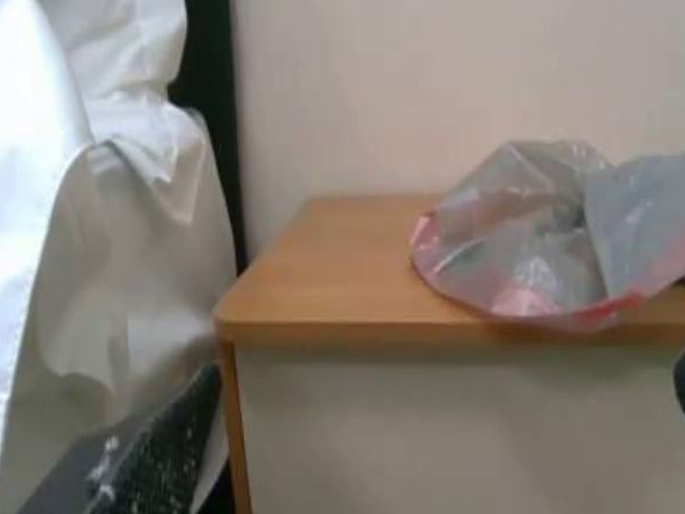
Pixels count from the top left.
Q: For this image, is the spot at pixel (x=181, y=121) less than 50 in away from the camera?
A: Yes.
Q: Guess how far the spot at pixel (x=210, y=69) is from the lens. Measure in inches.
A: 27.2
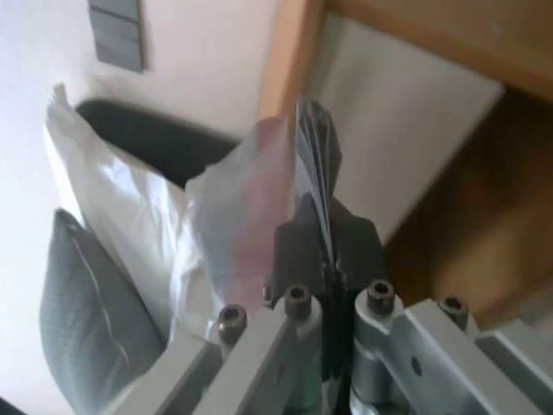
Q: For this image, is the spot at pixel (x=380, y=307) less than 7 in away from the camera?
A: Yes.
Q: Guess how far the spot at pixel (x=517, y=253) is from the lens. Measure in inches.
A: 17.7
